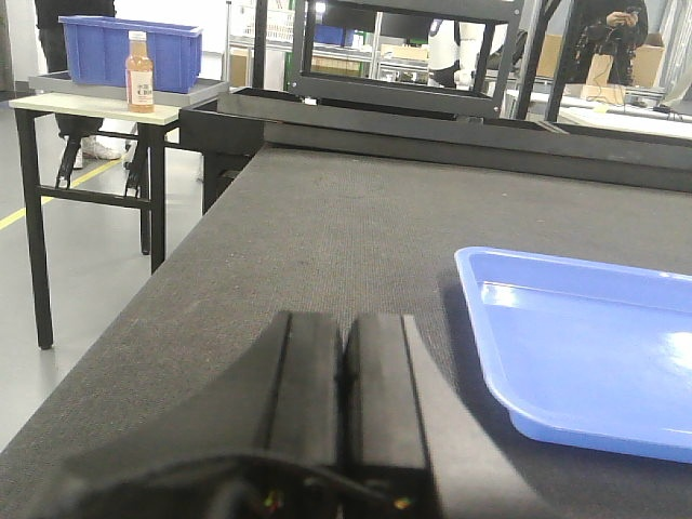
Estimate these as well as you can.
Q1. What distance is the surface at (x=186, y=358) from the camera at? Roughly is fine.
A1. 36 cm

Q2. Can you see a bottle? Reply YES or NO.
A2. YES

